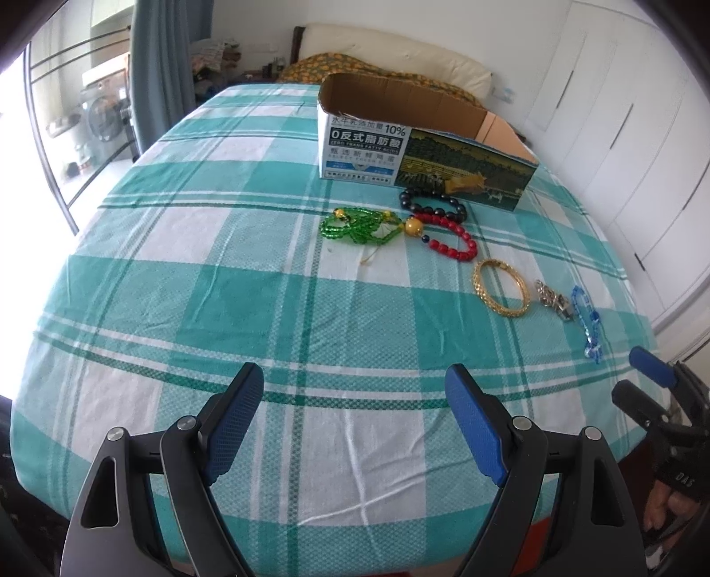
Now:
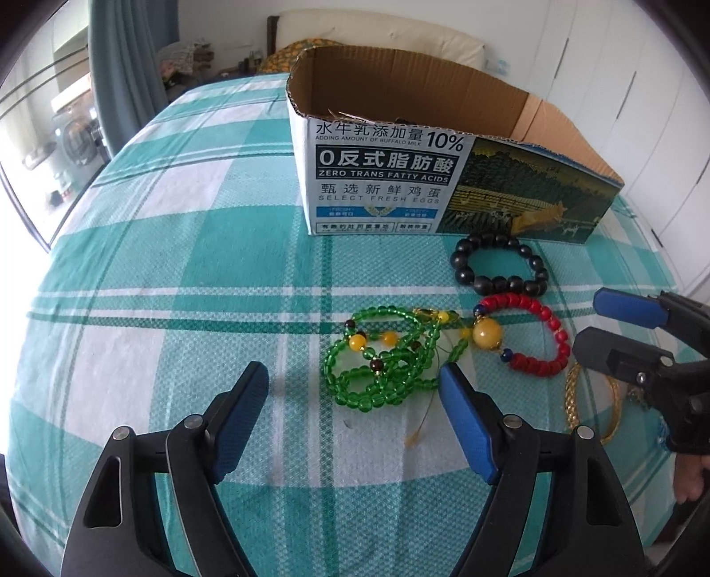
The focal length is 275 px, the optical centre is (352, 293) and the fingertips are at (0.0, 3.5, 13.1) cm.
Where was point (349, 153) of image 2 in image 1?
[346, 133]
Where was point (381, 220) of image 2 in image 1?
[361, 173]
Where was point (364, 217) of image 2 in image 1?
[351, 170]
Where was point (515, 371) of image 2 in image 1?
[432, 250]
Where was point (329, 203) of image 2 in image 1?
[333, 159]
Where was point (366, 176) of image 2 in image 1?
[354, 146]
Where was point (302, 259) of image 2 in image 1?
[315, 186]
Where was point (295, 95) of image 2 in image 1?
[321, 101]
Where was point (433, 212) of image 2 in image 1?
[391, 171]
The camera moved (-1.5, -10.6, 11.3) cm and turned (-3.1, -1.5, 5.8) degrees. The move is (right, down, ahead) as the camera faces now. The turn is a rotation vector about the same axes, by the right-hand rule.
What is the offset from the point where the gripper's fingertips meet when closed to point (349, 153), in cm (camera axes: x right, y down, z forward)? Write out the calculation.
In image 1: (346, 133)
Lens distortion: too large to triangulate
Depth ≈ 12.5 cm
Right of the camera ≈ -0.1 cm
Down from the camera ≈ -7.0 cm
Offset = (right, down, depth) - fingertips = (-0.1, -7.0, 12.5) - (0.0, 3.5, 13.1) = (-0.1, -10.5, -0.6) cm
Between the fingers? no
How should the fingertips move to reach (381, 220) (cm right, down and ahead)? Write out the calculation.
In image 1: (361, 173)
Lens distortion: too large to triangulate
Depth ≈ 16.7 cm
Right of the camera ≈ 1.8 cm
Down from the camera ≈ -4.6 cm
Offset = (right, down, depth) - fingertips = (1.8, -4.6, 16.7) - (0.0, 3.5, 13.1) = (1.8, -8.1, 3.6) cm
Between the fingers? no
